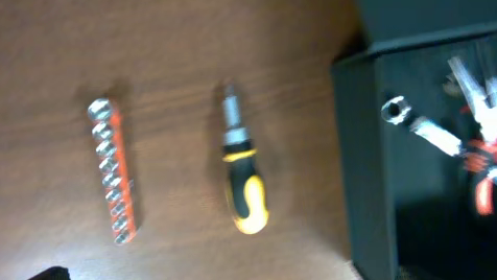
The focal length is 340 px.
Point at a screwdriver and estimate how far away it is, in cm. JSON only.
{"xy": [246, 192], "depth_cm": 26.5}
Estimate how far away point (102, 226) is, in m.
0.301
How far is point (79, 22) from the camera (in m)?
0.267
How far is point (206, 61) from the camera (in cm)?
27.5
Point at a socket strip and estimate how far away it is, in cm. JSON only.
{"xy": [104, 115], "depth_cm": 26.2}
